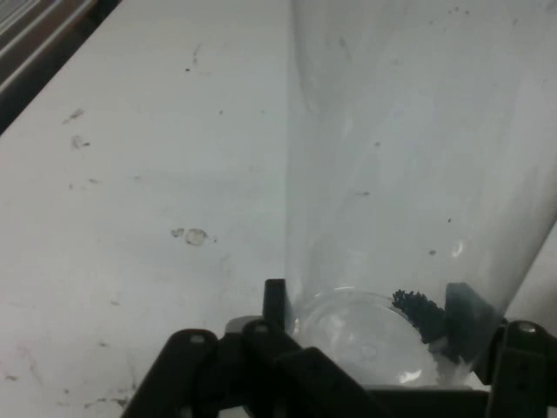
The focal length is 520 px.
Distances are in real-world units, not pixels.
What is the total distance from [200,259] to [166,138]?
11.9 centimetres

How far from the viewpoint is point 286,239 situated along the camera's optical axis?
0.29 metres

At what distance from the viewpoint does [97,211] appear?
305 millimetres

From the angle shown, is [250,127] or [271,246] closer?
[271,246]

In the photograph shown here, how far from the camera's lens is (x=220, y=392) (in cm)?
12.6

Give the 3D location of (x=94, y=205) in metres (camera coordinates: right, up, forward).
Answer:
(-0.108, 0.002, 0.309)

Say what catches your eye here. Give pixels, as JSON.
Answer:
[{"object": "jar", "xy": [409, 156]}]

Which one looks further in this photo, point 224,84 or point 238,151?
point 224,84

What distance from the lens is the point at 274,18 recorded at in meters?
0.51

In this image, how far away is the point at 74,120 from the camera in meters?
0.38

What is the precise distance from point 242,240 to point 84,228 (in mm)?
89

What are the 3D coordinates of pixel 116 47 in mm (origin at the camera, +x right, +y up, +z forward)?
(-143, 142, 468)

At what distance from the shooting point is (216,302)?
25.3 cm

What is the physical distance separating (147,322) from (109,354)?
2.2 centimetres

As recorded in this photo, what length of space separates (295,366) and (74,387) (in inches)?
5.92

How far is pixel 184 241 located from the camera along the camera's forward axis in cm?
28.5

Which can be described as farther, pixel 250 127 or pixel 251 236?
pixel 250 127

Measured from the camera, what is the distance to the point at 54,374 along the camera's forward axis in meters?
0.23
